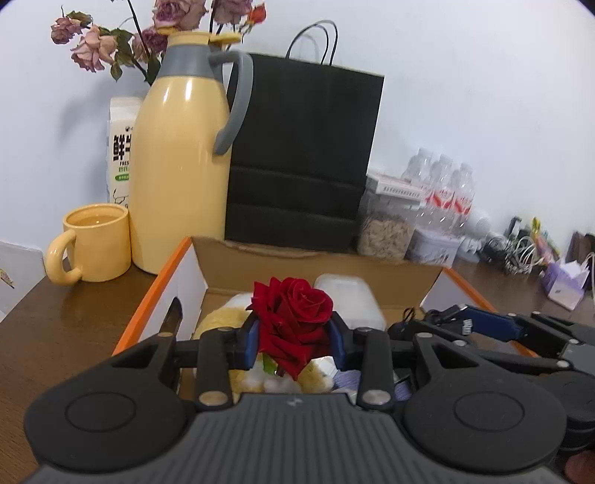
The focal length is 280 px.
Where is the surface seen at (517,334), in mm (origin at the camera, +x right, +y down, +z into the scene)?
(151, 59, 138)

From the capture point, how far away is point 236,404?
0.058 m

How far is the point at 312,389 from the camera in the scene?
161 mm

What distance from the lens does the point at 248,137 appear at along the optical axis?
0.423m

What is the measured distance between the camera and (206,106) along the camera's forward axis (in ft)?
0.911

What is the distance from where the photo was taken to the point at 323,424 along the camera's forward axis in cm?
5.1

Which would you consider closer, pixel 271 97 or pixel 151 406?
pixel 151 406

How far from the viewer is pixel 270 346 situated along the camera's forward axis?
131 mm

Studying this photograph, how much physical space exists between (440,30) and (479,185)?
40.9cm

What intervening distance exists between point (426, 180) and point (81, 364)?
664 mm

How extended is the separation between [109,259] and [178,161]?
14.9 cm

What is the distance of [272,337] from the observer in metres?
0.132

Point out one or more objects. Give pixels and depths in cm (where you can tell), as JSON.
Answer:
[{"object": "open cardboard box", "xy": [316, 257], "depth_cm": 31.1}, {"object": "red rose", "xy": [292, 313], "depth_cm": 13.2}, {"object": "white case", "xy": [348, 294], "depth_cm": 29.0}, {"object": "yellow plush toy", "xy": [223, 320]}]

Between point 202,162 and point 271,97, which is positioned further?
point 271,97

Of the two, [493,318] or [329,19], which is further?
[329,19]

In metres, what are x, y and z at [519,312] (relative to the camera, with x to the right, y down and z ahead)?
(0.422, 0.119, 0.388)

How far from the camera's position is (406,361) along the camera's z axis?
3.61 inches

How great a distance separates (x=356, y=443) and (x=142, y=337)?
0.516ft
